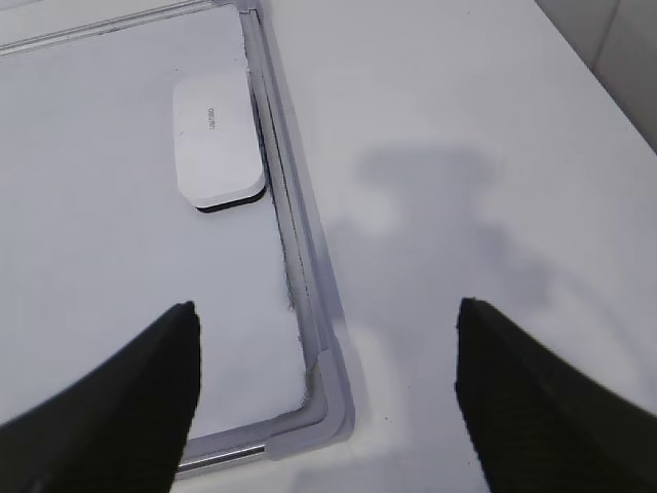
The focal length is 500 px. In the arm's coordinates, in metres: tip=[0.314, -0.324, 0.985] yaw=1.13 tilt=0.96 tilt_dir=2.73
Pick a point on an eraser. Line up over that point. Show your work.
Eraser: at (213, 139)
Where the gripper would land: (336, 438)
Gap right in the image ≈ -0.088 m
Gap up in the image ≈ 0.212 m
Image right, in the arm's axes = (cos(yaw), sin(yaw)) = (cos(1.13), sin(1.13)) = (0.427, 0.904)
Image up, in the arm's axes = (-sin(yaw), cos(yaw)) = (-0.904, 0.427)
Move = gap right * image right + gap up * image up = -0.088 * (0.427, 0.904) + 0.212 * (-0.904, 0.427) = (-0.229, 0.011) m
Goal = tip + move = (0.314, -0.324) + (-0.229, 0.011) = (0.085, -0.313) m
Distance to move = sqrt((-0.229)^2 + 0.011^2) = 0.229 m
Lined up to begin with (within 0.02 m)? 0.229 >= 0.02, so no
